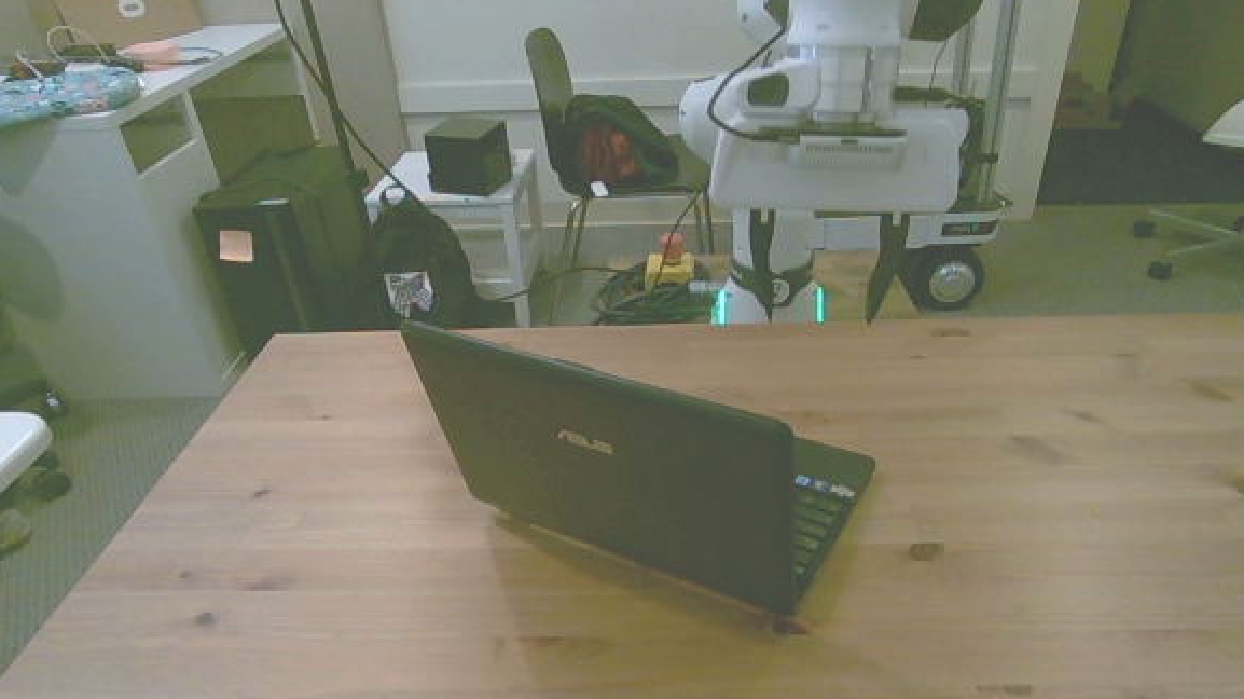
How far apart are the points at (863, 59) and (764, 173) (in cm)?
10.9
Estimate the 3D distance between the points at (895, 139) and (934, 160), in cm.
3.4
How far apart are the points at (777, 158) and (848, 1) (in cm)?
12.0
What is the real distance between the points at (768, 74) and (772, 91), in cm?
1.3
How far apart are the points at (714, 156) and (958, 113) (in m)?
0.189
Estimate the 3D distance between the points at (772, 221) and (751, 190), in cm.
3.2
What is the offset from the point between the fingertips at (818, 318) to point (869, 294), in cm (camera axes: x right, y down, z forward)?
4.1, -1.9, -1.5
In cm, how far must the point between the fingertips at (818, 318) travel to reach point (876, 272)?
6.2
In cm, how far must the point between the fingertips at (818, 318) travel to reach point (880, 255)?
7.4
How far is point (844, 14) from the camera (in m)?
0.589
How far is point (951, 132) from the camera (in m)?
0.635
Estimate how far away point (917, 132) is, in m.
0.637
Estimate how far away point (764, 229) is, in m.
0.680
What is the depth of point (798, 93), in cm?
61.4
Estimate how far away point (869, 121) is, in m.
0.632
